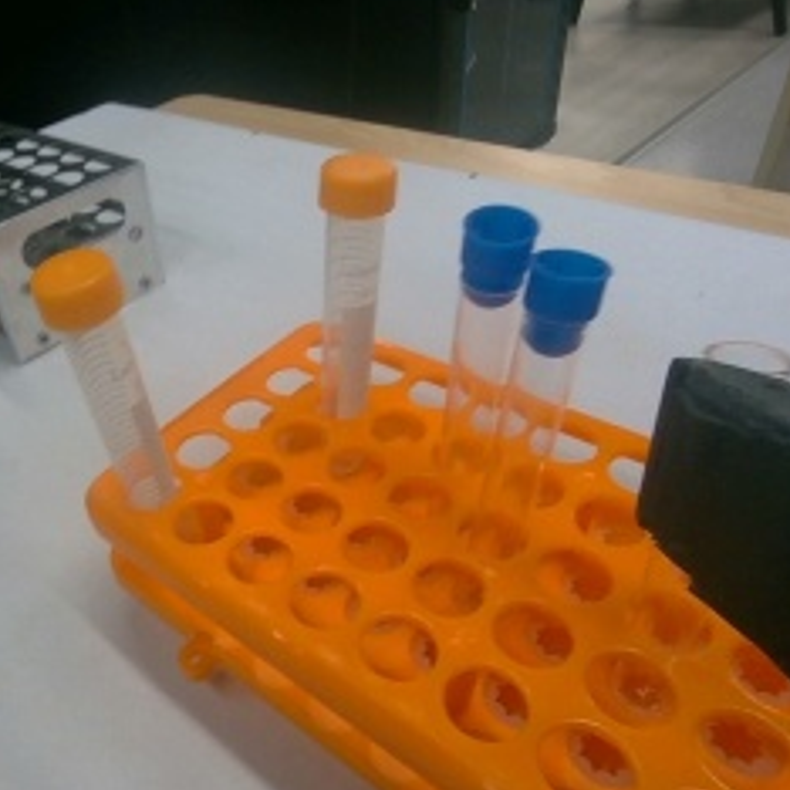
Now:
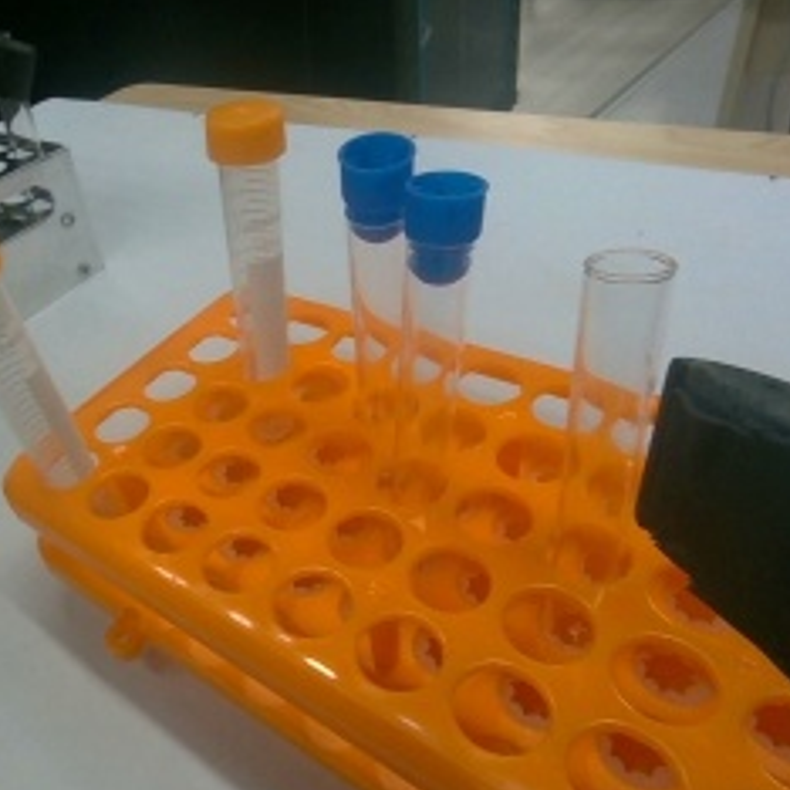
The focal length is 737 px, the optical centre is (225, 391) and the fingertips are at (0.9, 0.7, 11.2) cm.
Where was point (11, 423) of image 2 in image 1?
[107, 447]
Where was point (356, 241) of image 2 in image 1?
[467, 304]
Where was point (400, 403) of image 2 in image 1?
[487, 456]
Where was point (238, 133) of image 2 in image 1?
[350, 185]
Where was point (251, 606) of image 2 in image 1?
[336, 643]
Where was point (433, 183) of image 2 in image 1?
[555, 262]
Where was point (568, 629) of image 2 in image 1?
[636, 689]
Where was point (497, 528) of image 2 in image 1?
[565, 583]
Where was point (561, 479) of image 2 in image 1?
[642, 545]
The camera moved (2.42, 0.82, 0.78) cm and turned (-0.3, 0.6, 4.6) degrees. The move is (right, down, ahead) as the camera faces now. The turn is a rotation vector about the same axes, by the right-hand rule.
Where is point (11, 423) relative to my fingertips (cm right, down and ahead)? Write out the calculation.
Match in image 1: (107, 447)
Lens distortion: small
With the camera's turn undone = (107, 447) rotated by (0.3, -0.6, -4.6) degrees = (104, 453)
Parallax in x = 104 - 11 = 93 px
Pixels from centre = 104 - 225 = -121 px
Depth = (focal length × move right - pixels from centre × move ahead) / parallax = (737 × 2.42 - (-121) × 0.78) / 93 = (1783.54 - (-94.38)) / 93 = 1877.92 / 93 = 20.2 cm
Right of the camera = (x - centre x) × depth / focal length = (11 - 225) × 20.2 / 737 = -5.9 cm
Down from the camera = (y - centre y) × depth / focal length = (423 - 391) × 20.2 / 737 = 0.9 cm
Offset = (right, down, depth) - fingertips = (-5.9, 0.9, 20.2) - (0.9, 0.7, 11.2) = (-6.8, 0.2, 9.0) cm
Would closing now pinch that exact spot? no
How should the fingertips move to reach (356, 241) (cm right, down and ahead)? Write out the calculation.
Match in image 1: (467, 304)
Lens distortion: small
With the camera's turn undone = (467, 304) rotated by (0.3, -0.6, -4.6) degrees = (451, 282)
Parallax in x = 451 - 356 = 95 px
Pixels from centre = 451 - 225 = 226 px
Depth = (focal length × move right - pixels from centre × move ahead) / parallax = (737 × 2.42 - 226 × 0.78) / 95 = (1783.54 - 176.28) / 95 = 1607.26 / 95 = 16.9 cm
Right of the camera = (x - centre x) × depth / focal length = (356 - 225) × 16.9 / 737 = 3.0 cm
Down from the camera = (y - centre y) × depth / focal length = (241 - 391) × 16.9 / 737 = -3.4 cm
Offset = (right, down, depth) - fingertips = (3.0, -3.4, 16.9) - (0.9, 0.7, 11.2) = (2.1, -4.1, 5.7) cm
Would closing now pinch that exact spot? no
